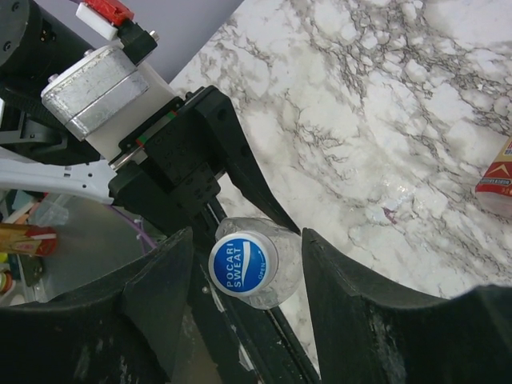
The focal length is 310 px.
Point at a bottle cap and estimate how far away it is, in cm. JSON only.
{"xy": [242, 266], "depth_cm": 14.1}
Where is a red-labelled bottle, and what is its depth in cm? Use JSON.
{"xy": [493, 190], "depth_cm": 31.8}
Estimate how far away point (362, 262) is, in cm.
42.7
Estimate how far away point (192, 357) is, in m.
0.526
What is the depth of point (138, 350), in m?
0.082
